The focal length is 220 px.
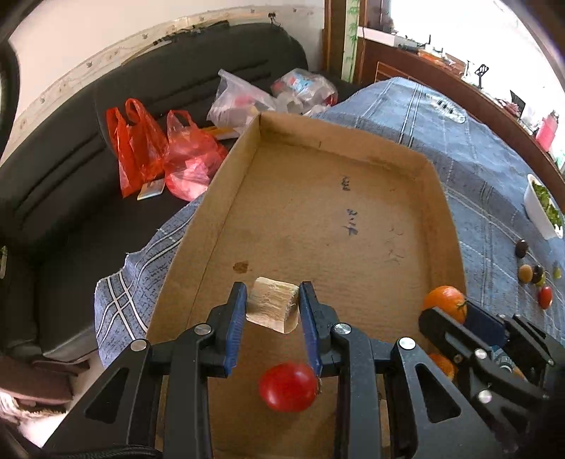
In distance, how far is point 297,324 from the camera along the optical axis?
5.30 inches

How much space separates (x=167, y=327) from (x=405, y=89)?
632 mm

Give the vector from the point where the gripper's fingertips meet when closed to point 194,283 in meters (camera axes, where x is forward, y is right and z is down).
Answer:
(0.009, -0.053, 0.001)

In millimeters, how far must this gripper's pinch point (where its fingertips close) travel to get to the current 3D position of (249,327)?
33

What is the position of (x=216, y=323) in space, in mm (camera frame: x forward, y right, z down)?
(85, -23, 39)

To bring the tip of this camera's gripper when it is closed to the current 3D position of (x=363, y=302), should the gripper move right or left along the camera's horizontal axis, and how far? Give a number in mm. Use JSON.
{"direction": "right", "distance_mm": 67}

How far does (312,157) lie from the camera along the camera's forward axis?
22.2cm

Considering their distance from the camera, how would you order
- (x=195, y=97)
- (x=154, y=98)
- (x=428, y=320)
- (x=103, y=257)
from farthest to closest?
(x=195, y=97) > (x=154, y=98) > (x=103, y=257) > (x=428, y=320)

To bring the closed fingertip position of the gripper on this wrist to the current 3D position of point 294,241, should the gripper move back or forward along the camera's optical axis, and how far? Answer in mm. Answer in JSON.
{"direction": "forward", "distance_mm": 39}

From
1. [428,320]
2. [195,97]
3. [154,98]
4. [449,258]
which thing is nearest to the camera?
[428,320]

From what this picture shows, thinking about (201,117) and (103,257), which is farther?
(201,117)

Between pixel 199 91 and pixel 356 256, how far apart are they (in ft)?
3.02

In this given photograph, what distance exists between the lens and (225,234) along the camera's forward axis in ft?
0.56

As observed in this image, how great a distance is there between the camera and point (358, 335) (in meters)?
0.07

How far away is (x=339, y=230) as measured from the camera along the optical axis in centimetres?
17.6

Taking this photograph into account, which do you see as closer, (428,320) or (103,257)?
(428,320)

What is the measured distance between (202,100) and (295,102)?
389mm

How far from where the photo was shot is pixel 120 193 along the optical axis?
0.72m

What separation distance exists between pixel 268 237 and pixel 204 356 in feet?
0.37

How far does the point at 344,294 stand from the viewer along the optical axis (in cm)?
14.8

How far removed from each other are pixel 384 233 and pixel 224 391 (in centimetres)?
17.8

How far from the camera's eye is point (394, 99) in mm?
345

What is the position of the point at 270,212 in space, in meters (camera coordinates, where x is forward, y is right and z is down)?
(0.183, -0.001, -0.016)

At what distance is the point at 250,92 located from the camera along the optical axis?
2.080 feet

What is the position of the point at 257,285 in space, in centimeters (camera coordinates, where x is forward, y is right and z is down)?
(11.8, -0.8, 3.0)

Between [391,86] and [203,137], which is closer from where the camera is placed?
[391,86]

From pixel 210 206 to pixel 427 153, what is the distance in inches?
11.29
